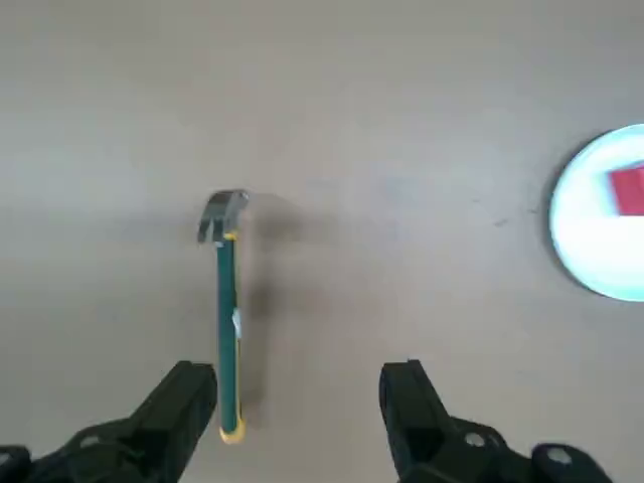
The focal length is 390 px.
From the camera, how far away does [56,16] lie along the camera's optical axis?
434mm

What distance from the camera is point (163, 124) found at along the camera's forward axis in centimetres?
43.9

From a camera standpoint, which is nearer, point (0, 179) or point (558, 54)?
point (558, 54)

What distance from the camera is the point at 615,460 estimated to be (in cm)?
44.7

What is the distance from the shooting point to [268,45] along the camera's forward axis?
0.424 m

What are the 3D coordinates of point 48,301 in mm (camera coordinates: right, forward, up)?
(-335, 468, -68)

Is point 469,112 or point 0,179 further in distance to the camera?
point 0,179

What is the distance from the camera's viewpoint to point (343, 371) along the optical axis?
45.5cm

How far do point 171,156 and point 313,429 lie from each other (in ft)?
1.183

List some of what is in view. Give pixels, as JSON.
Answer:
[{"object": "hammer", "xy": [225, 312]}]

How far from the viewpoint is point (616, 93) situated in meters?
0.409

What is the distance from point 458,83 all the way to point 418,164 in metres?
0.096

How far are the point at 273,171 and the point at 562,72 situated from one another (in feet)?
1.076

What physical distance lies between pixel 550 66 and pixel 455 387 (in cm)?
36.9

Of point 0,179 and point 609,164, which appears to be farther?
point 0,179

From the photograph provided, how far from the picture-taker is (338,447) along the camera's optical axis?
1.525 ft

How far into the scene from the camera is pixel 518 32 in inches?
16.07

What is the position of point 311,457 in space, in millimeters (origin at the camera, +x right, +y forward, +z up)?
(-17, 468, -256)
